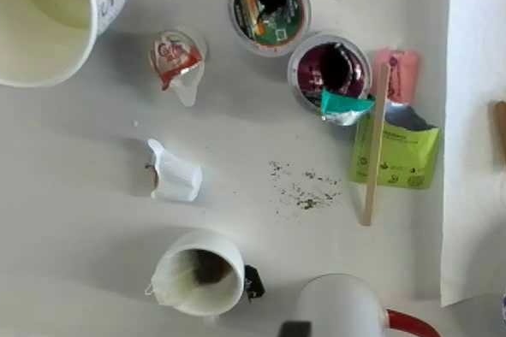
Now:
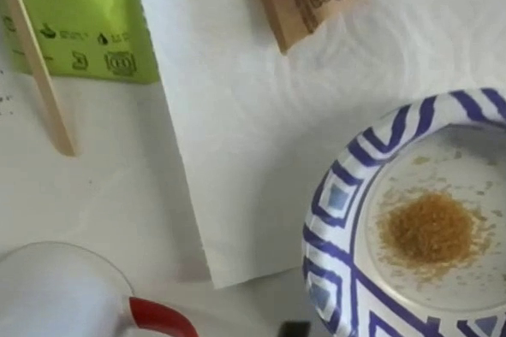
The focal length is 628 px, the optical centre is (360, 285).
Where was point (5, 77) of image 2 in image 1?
[341, 183]
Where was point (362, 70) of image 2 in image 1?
out of view
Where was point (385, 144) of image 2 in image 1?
out of view
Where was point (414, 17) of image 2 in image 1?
out of view
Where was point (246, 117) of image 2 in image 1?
[478, 210]
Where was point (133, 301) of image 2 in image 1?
[388, 311]
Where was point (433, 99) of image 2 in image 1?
out of view
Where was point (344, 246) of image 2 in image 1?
out of view
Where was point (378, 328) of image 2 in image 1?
out of view
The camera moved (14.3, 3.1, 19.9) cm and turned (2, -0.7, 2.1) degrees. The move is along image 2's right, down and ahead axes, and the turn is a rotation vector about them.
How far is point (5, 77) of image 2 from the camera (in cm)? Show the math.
In image 1: (341, 183)
Lens distortion: small
With the camera's turn undone = (341, 183) rotated by (-2, 0.7, -2.1) degrees = (345, 206)
Disparity in x = 345 − 5 = 340 px
Pixels from centre = 345 − 360 = -15 px
Depth = (focal length × move right − pixels from centre × move ahead) / disparity = (628 × 14.3 − (-15) × 19.9) / 340 = (8980.4 − (-298.5)) / 340 = 9278.9 / 340 = 27.3 cm
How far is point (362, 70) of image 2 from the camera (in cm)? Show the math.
In image 1: out of view, so can't triangulate
Depth by eye ≈ 26.9 cm
